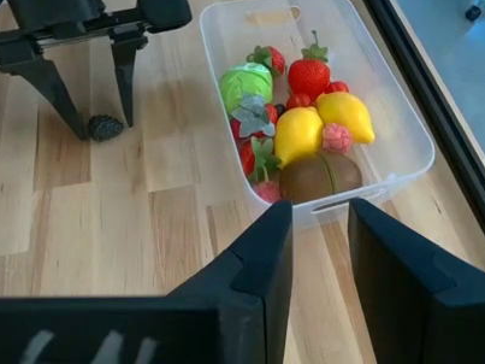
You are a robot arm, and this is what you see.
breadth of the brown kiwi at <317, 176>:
4 centimeters
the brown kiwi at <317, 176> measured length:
6 centimeters
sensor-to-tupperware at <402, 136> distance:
33 centimeters
